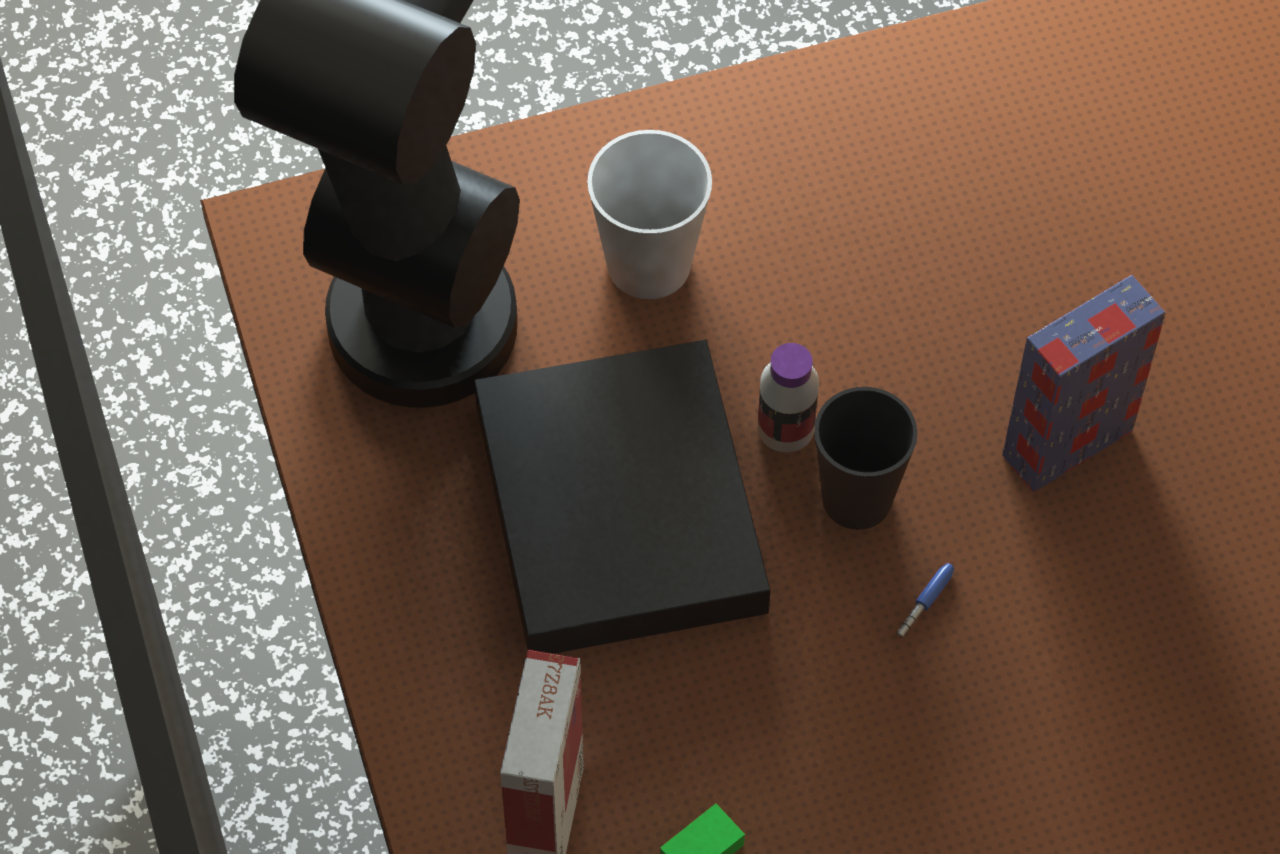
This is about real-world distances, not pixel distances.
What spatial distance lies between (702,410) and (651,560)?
12.9cm

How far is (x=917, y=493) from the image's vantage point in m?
2.33

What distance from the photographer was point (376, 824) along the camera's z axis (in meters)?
3.19

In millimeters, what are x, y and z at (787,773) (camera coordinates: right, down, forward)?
(103, 242, 2219)

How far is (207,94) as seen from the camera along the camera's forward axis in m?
3.63

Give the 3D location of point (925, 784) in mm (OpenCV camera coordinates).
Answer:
(199, 250, 2215)

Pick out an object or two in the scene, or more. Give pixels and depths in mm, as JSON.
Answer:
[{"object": "bottle", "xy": [788, 399], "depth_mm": 2284}, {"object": "box", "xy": [543, 756], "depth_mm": 2030}]

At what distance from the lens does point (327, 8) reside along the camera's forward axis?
2004 millimetres

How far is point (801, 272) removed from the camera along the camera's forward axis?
2424mm

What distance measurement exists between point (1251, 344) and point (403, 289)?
0.65 metres

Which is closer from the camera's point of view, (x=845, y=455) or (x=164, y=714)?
(x=164, y=714)

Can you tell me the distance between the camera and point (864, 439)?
90.68 inches

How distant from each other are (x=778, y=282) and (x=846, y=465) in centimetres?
17.2

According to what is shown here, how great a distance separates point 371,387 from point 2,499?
44.41 inches

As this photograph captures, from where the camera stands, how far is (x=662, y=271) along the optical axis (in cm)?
237.0

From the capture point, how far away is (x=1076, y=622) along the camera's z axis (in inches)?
89.67

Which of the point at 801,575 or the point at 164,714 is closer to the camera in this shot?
the point at 164,714

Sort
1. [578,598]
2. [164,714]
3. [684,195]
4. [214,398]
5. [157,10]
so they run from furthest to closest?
[157,10] → [214,398] → [684,195] → [578,598] → [164,714]
